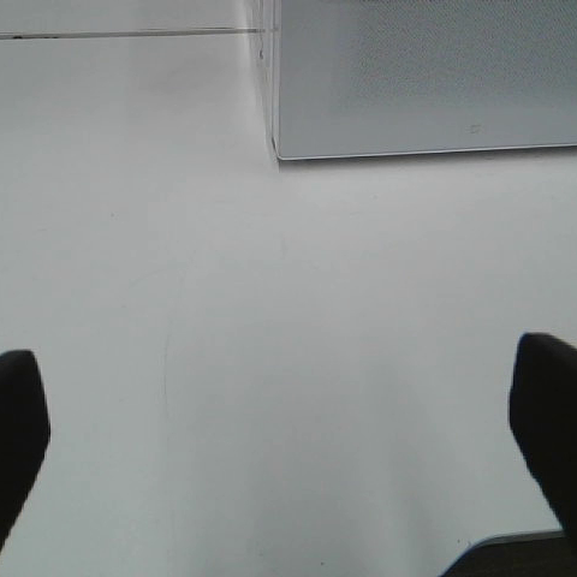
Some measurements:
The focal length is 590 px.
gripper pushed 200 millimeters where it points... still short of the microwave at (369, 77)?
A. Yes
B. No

A.

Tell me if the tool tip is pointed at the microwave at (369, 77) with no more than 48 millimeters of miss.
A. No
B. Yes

A.

